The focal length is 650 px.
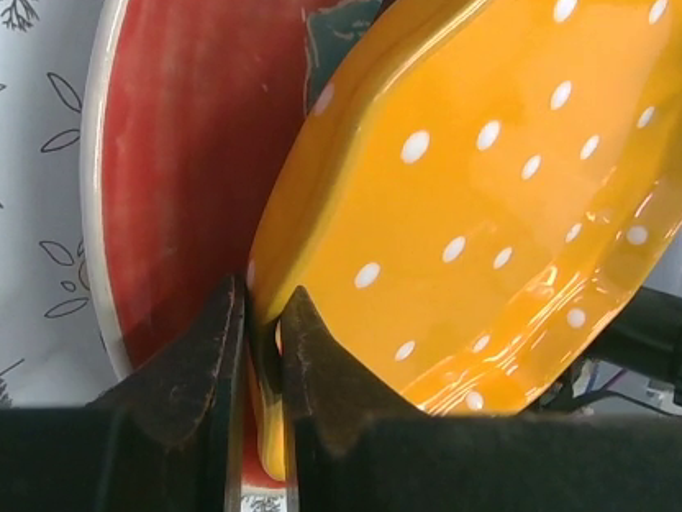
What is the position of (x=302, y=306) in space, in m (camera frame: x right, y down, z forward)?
(-0.008, 0.009, 0.124)

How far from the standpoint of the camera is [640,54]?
0.19 m

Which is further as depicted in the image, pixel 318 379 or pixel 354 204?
pixel 354 204

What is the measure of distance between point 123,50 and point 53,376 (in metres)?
0.08

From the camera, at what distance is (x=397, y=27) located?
0.390 feet

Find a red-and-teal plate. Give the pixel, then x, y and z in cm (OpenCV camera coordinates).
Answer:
[200, 114], at (-3.2, -3.3, 14.5)

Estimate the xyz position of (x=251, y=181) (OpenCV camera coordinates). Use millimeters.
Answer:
(-24, -20, 168)

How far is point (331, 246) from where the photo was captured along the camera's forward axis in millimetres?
148

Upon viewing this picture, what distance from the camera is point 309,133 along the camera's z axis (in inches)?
4.98

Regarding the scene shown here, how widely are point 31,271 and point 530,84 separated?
12.9cm

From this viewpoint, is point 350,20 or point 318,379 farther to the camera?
point 350,20

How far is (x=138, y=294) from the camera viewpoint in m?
0.14

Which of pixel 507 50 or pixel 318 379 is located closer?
pixel 318 379

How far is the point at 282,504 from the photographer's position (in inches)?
9.79

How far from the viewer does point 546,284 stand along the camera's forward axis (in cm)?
25.1

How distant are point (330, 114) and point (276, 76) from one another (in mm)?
51

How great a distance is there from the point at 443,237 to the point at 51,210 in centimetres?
10.2

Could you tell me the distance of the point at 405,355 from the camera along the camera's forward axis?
0.682 ft
